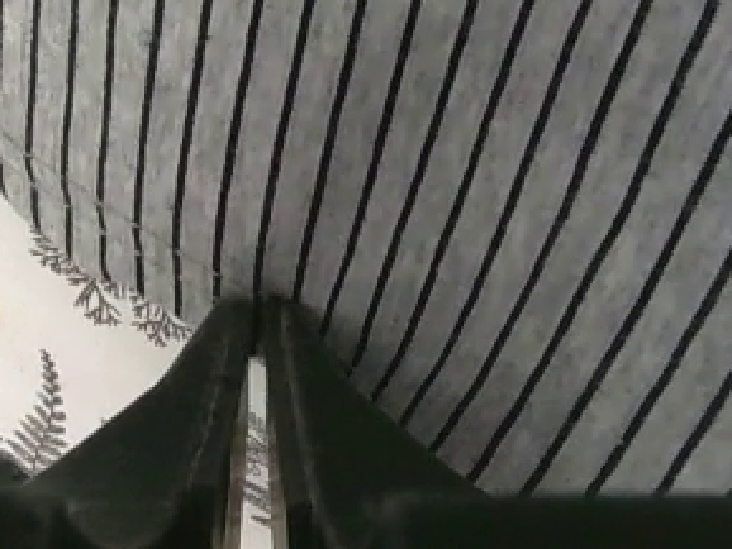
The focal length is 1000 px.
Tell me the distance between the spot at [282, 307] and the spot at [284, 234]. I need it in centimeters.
1.0 cm
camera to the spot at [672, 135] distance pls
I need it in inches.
4.5 in
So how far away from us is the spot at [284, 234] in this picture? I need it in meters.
0.141 m
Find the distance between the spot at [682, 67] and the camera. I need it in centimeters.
11.0 cm
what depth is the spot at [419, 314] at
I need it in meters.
0.142 m
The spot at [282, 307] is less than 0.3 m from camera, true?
Yes
